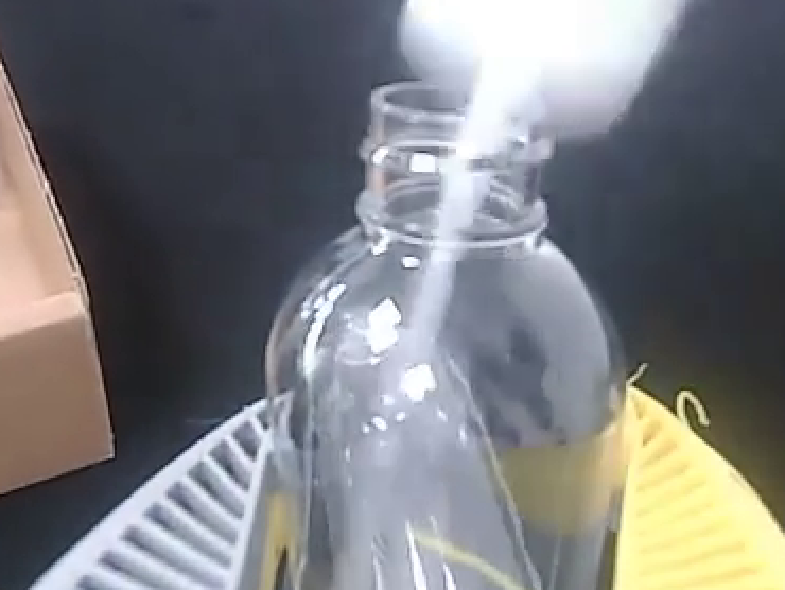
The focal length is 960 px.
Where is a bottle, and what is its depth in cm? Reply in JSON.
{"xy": [446, 465], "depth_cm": 10.3}
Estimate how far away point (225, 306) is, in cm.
30.2
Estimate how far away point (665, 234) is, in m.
0.347
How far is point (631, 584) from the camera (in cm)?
9.7
